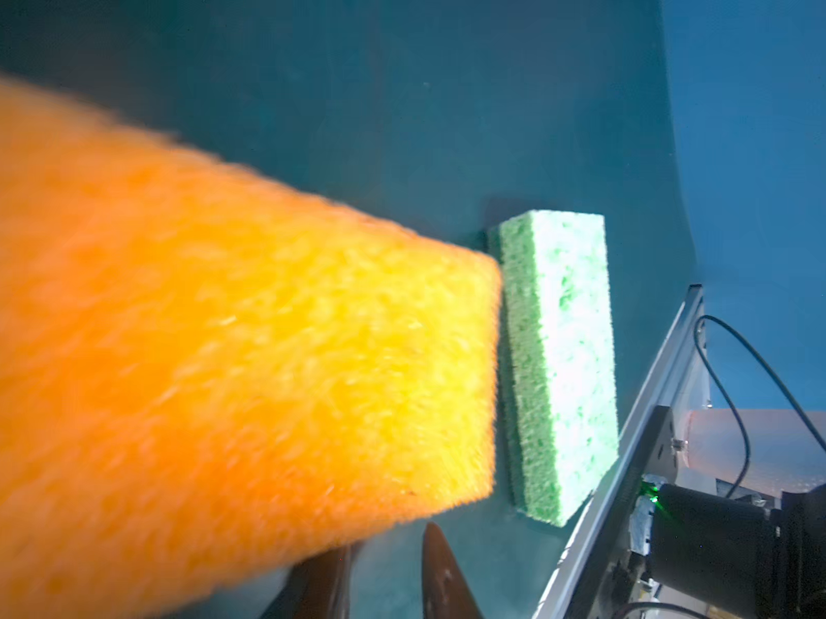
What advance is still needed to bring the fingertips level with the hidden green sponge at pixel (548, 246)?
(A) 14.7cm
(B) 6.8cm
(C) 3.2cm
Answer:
(B) 6.8cm
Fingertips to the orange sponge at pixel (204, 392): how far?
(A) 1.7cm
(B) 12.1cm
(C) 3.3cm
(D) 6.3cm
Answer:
(D) 6.3cm
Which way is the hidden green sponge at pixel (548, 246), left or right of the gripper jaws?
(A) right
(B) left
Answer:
(A) right
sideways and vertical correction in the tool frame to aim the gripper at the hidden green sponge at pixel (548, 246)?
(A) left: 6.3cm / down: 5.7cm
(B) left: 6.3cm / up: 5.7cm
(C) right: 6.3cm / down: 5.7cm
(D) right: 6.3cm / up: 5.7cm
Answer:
(D) right: 6.3cm / up: 5.7cm
